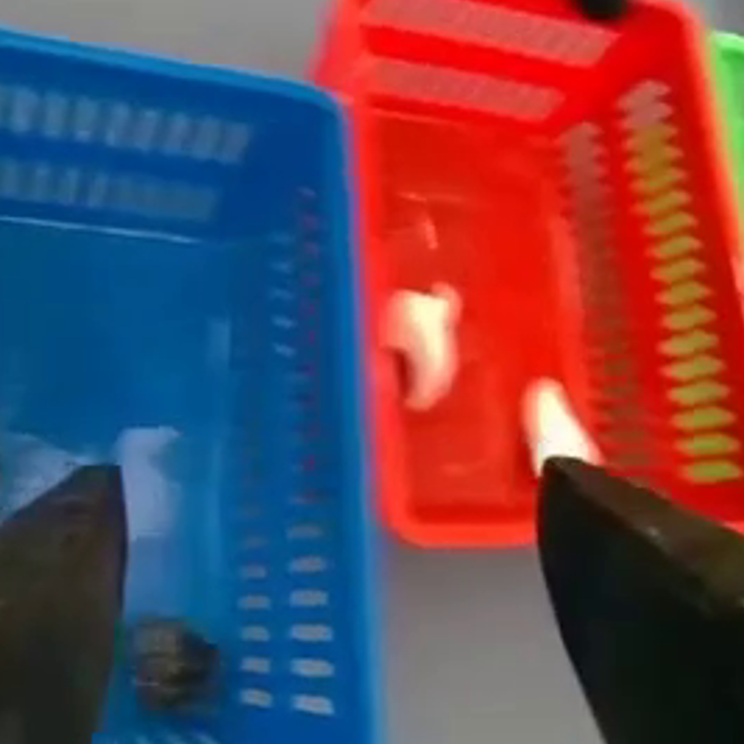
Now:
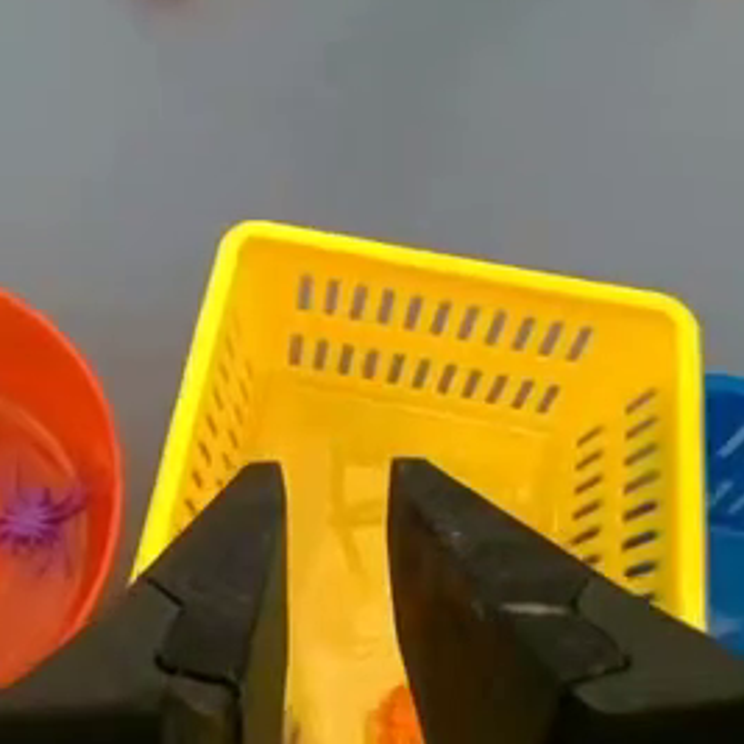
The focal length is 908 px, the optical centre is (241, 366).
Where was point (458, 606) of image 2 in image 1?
on the gripper
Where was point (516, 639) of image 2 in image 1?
on the gripper
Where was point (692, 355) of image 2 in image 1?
out of view
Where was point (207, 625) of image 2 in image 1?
on the gripper
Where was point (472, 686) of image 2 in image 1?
on the gripper
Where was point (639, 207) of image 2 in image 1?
out of view
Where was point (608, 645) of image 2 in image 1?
on the gripper
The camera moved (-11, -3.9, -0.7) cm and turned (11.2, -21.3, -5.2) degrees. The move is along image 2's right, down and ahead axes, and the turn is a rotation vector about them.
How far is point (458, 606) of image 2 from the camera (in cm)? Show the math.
In image 1: it moves with the camera, so can't triangulate
Depth ≈ 7.9 cm
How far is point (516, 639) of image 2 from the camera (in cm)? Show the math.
In image 1: it moves with the camera, so can't triangulate
Depth ≈ 6.6 cm
